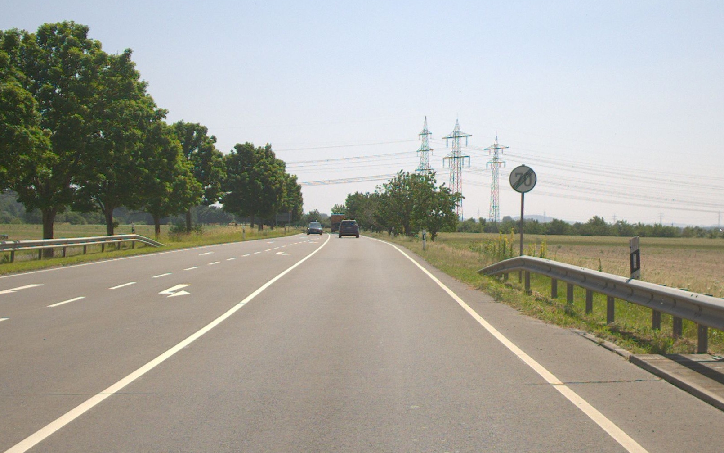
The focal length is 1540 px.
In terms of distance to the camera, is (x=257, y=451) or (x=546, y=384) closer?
(x=257, y=451)

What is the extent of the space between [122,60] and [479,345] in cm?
4631

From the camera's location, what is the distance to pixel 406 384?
1380 centimetres

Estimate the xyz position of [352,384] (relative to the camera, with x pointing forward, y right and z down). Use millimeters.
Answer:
(13740, -81, 1401)

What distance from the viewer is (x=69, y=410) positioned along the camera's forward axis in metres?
11.6

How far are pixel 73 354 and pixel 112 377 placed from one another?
2675 millimetres

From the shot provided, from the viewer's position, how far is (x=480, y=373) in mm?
14816

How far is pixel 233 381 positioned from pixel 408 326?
767 centimetres

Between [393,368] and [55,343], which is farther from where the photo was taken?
[55,343]

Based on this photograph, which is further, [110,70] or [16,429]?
[110,70]

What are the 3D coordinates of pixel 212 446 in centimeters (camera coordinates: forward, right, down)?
(999, -97, 141)

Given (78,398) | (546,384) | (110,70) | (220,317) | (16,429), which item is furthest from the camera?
(110,70)

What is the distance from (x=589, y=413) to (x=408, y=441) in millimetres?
1957

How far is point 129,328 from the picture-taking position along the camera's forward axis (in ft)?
69.3

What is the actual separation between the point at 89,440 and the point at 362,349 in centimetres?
773

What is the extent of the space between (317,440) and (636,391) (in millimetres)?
4071

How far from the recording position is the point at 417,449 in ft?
32.2

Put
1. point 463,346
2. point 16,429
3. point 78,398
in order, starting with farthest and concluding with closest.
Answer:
point 463,346 > point 78,398 > point 16,429

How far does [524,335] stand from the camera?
64.7 feet

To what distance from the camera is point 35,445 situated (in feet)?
32.8

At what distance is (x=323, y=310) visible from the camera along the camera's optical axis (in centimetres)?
2486

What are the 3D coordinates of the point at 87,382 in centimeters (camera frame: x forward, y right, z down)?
(1392, -247, 140)

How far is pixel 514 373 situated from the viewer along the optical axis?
1492 cm
